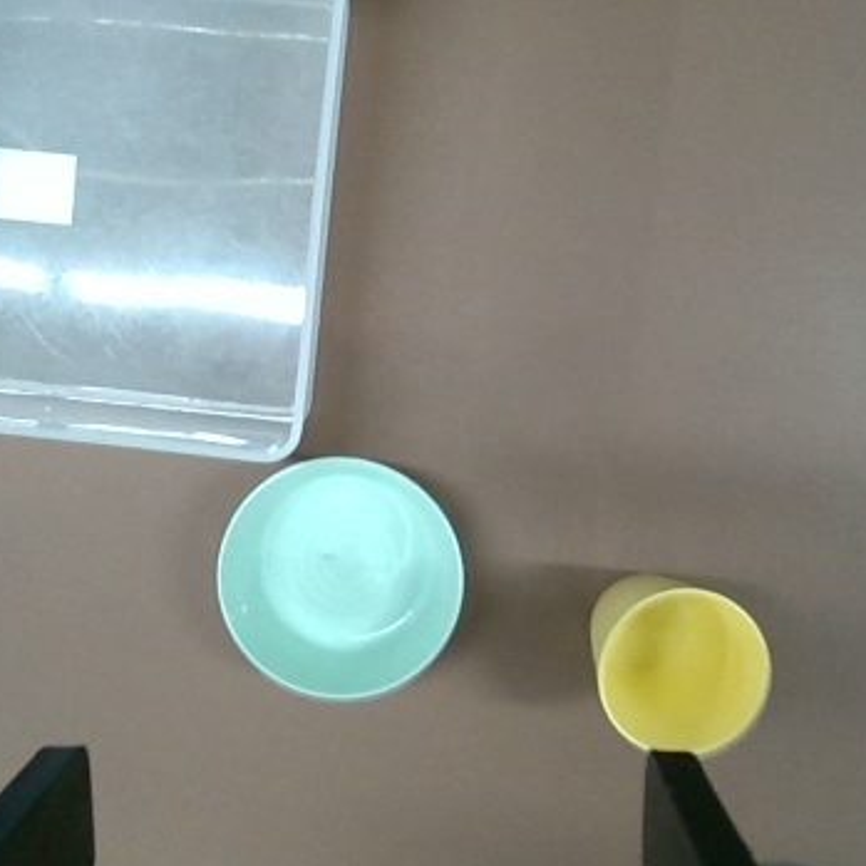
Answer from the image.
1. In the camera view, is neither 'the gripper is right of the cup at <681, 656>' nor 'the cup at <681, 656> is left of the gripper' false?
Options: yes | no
no
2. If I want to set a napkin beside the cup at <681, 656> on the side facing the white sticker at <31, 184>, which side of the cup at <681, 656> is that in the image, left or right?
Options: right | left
left
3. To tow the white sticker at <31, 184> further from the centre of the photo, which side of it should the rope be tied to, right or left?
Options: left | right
left
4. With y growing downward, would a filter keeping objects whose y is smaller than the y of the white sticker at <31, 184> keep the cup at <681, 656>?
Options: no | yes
no
